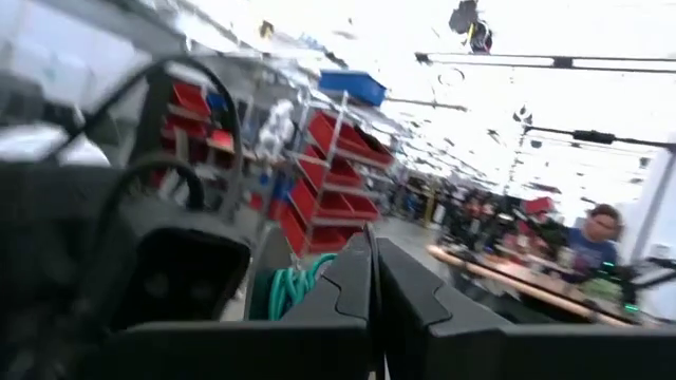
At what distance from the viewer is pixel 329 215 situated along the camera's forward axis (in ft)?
10.292

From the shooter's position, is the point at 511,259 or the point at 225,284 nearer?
the point at 225,284

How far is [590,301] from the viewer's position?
5.642ft

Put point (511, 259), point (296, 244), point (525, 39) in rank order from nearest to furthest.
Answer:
point (511, 259) → point (296, 244) → point (525, 39)

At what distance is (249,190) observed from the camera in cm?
362.3

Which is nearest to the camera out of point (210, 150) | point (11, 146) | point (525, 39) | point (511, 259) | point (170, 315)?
point (170, 315)

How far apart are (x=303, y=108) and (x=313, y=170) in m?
0.774

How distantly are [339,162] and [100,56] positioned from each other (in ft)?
10.021

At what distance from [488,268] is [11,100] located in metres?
3.854

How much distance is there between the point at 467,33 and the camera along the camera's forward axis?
3.547m

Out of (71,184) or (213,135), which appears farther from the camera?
(213,135)

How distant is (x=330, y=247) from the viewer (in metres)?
3.324

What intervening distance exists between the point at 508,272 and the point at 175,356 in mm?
2242

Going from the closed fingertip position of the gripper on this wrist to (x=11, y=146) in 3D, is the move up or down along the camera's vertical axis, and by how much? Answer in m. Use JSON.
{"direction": "up", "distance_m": 0.189}

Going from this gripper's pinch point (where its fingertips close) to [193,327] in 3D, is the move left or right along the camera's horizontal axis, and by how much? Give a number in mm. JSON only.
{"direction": "left", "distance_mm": 25}

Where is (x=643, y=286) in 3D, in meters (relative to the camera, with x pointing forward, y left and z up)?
(1.863, -1.678, -0.522)

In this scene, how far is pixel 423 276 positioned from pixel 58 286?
6.66 inches

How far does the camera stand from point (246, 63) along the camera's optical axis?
5.095 m

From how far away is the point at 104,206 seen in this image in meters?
0.166

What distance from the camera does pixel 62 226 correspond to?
157mm

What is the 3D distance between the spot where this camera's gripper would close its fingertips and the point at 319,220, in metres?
2.972

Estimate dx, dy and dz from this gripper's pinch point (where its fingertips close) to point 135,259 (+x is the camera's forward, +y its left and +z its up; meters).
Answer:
(0.021, 0.089, -0.007)

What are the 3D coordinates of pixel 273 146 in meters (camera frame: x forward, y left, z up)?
(3.351, 0.653, 0.450)

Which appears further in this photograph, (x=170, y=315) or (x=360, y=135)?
(x=360, y=135)

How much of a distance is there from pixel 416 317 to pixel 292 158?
3258 millimetres

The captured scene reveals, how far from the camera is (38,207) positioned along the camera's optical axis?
0.505 ft

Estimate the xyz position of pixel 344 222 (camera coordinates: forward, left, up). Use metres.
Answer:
(3.373, -0.052, -0.298)
